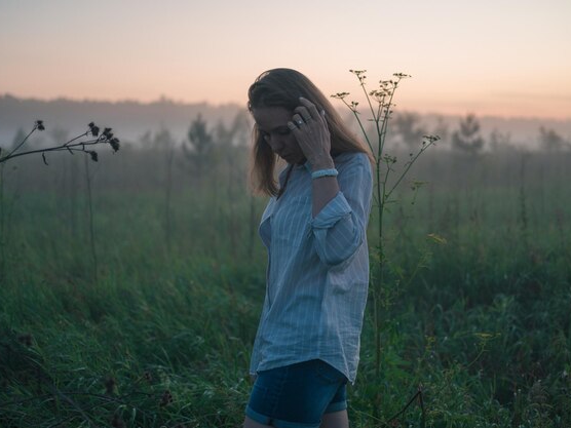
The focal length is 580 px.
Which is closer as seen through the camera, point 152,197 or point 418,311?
point 418,311

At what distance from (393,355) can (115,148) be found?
1760mm

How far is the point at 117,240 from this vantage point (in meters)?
7.69

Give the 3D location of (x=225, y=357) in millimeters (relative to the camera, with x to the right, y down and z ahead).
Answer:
(-390, 933, 3783)

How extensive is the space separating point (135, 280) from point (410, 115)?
39046mm

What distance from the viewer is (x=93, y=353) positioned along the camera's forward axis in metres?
3.66

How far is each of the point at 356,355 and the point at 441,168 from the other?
1690cm

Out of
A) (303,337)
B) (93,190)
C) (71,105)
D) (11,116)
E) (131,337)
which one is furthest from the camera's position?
(93,190)

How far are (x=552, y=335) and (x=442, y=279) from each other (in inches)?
46.2

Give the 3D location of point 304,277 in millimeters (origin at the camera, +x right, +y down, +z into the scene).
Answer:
(61, 205, 1870)

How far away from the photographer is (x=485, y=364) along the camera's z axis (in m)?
3.96

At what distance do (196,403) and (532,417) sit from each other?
1.84m

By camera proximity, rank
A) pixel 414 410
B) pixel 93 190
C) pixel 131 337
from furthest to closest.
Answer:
pixel 93 190 > pixel 131 337 > pixel 414 410

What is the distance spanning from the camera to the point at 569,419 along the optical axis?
3.16 metres

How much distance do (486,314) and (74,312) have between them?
331 centimetres

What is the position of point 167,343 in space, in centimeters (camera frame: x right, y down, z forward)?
(-82, 91, 409)

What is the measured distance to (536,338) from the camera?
422cm

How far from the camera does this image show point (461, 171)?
58.5 feet

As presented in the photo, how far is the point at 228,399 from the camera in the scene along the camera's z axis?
3.11m

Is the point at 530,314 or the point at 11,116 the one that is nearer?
the point at 530,314

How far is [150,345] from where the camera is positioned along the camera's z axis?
13.3 ft

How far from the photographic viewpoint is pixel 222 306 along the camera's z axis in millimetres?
4646

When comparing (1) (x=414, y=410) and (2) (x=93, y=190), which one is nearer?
(1) (x=414, y=410)
